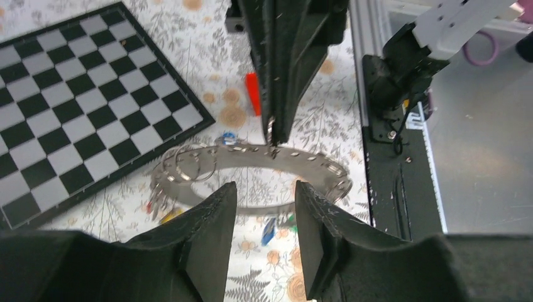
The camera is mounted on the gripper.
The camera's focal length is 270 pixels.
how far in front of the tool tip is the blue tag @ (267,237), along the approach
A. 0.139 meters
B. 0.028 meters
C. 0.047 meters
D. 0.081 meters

D

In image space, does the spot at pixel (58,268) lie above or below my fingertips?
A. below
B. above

A

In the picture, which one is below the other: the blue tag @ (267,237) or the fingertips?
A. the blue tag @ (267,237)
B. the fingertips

A

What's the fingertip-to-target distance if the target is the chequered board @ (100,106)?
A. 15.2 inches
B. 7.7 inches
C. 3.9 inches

A

